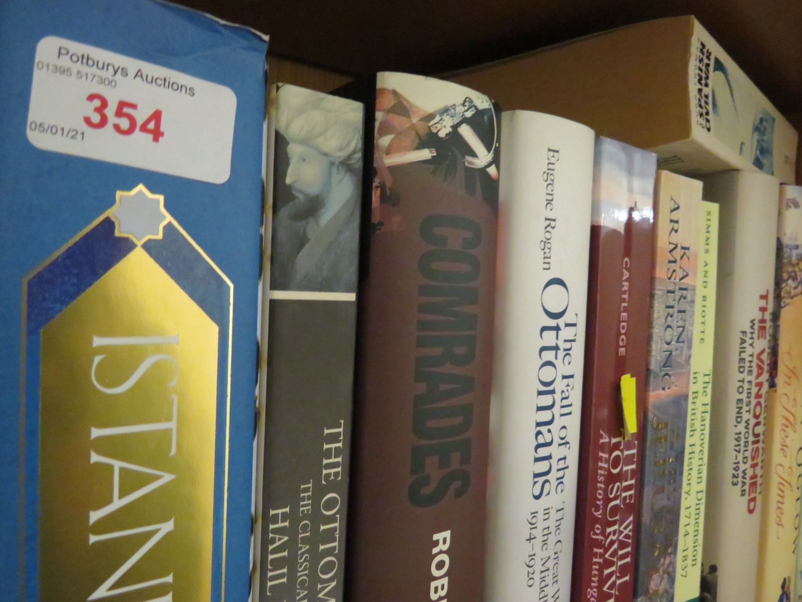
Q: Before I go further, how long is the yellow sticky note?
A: 2.0cm
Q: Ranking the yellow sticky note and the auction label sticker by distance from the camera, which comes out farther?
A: the yellow sticky note
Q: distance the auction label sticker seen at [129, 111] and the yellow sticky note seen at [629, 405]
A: 16.6cm
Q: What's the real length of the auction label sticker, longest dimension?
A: 4.1cm
